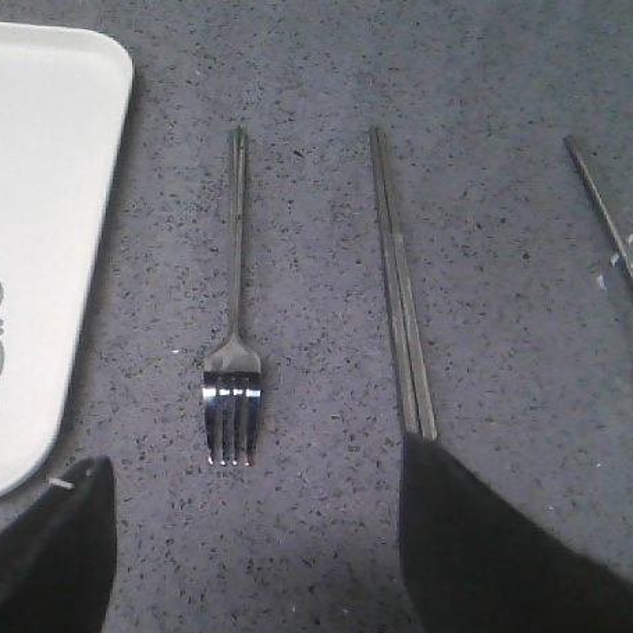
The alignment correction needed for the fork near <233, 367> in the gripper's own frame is 1.1 cm left and 5.3 cm down.
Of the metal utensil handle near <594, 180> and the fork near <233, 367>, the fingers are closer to the fork.
